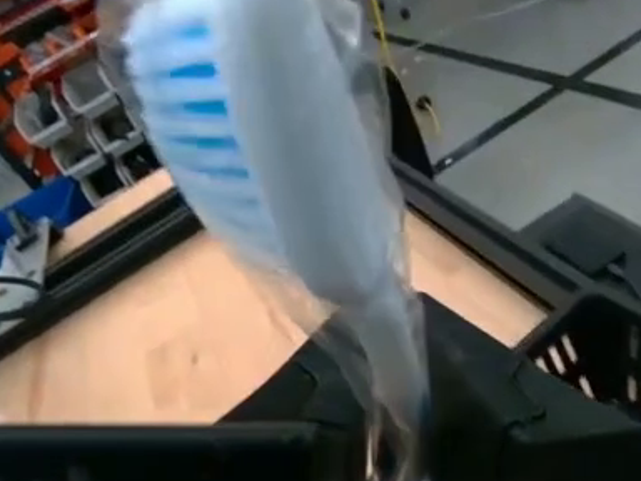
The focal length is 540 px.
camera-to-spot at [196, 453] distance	36 millimetres
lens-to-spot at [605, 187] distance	1460 millimetres
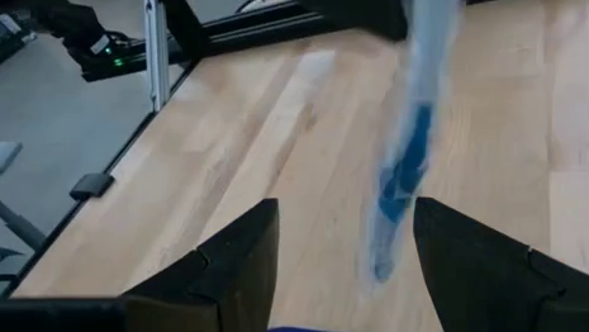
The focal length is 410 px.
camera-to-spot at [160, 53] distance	521 millimetres
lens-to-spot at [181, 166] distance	402 millimetres
